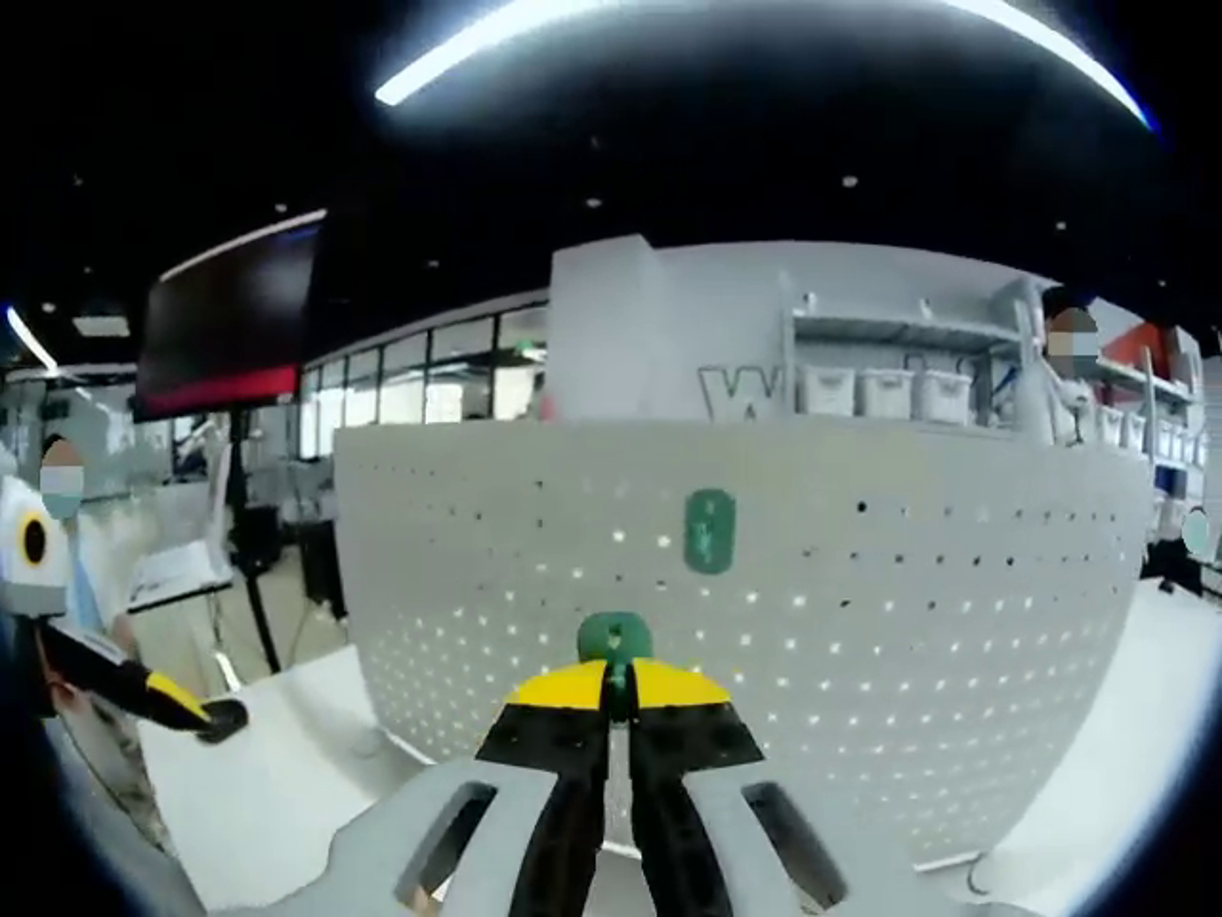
Prompt: between the white pegboard and the green hook which is further from camera
Response: the white pegboard

Prompt: Planning a pinch grasp on the hook already mounted: how wide is it?
Response: 2.6 centimeters

Prompt: Looking at this photo, what's the depth of the hook already mounted?
Response: 20.5 centimeters

Prompt: Report the longest visible dimension of the hook already mounted.
Response: 4.6 centimeters

